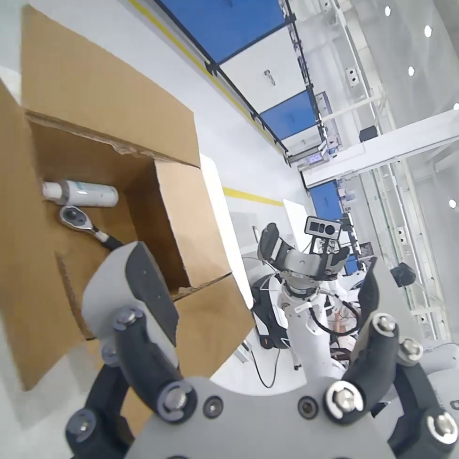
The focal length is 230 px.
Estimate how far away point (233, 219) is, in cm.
242.1
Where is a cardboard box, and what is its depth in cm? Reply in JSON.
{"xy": [89, 118], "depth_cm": 26.2}
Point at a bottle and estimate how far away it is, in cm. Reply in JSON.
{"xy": [66, 192], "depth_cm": 32.8}
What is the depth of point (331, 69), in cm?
507.3
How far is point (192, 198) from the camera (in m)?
0.434
